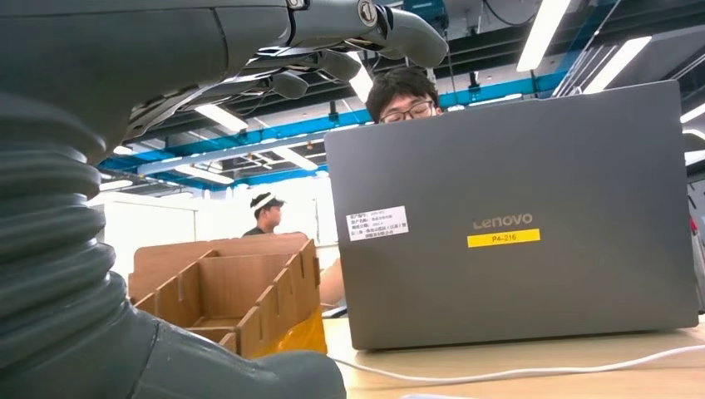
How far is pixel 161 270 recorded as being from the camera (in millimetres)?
332

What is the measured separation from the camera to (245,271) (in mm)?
300

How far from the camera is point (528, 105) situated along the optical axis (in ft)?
1.073
